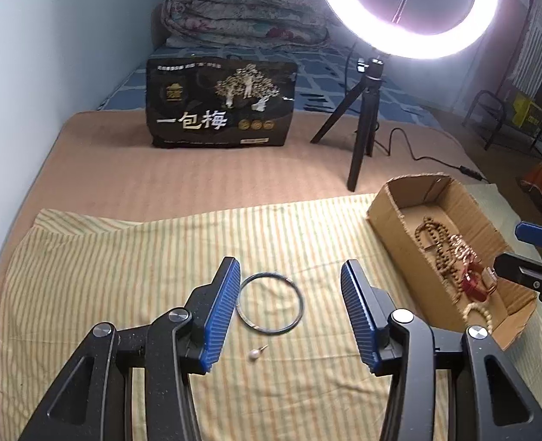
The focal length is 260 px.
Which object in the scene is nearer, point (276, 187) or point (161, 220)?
point (161, 220)

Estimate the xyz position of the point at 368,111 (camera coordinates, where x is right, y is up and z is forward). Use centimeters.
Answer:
(14.2, 15.8, 34.7)

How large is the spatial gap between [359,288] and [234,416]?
0.615ft

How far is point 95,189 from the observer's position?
32.2cm

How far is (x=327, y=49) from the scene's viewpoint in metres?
1.102

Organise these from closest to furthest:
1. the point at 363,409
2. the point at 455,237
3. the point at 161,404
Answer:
1. the point at 161,404
2. the point at 363,409
3. the point at 455,237

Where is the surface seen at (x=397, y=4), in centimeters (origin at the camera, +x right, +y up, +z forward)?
(15.9, 27.4, 22.6)

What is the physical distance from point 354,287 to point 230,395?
18.1 cm

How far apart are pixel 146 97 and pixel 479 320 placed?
567 millimetres

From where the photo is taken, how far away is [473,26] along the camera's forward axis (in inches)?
8.00

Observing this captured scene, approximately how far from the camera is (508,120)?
4.219 feet

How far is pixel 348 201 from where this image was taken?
1.217 ft

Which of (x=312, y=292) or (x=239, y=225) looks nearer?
(x=312, y=292)

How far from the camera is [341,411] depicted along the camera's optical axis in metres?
0.194

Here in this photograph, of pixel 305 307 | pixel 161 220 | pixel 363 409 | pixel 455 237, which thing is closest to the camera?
pixel 363 409

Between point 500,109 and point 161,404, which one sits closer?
point 161,404

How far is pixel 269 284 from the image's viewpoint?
0.909ft

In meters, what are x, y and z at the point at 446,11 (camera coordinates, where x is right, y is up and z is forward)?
(0.229, 0.271, 0.206)

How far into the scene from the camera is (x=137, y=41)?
2.147 feet

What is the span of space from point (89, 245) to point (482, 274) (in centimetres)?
52.2

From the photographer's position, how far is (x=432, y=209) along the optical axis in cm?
37.7

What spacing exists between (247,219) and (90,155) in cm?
29.8

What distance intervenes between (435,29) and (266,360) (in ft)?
1.453
